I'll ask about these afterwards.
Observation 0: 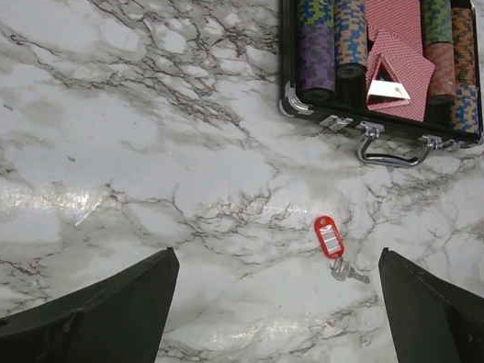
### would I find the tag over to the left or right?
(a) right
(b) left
(a)

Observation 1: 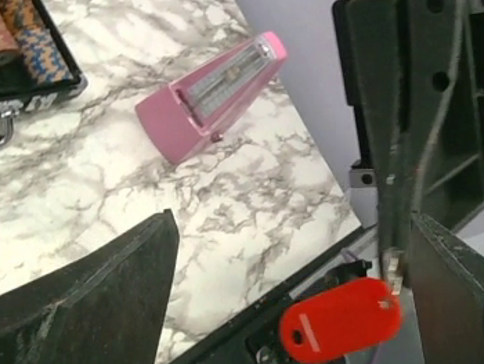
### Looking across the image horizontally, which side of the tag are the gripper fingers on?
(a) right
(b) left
(b)

